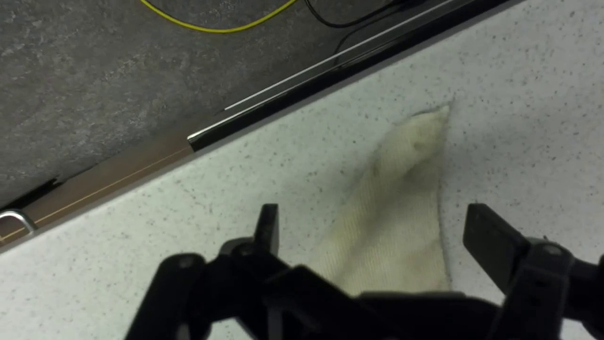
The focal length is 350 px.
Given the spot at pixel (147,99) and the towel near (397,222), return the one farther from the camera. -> The spot at pixel (147,99).
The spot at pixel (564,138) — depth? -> 0.220 meters.
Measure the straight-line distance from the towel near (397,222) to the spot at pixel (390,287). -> 0.051 meters.
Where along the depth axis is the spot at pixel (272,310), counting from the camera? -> 0.096 meters.
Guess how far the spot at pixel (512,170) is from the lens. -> 0.224 meters.
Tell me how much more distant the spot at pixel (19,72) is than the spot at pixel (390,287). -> 0.730 meters.
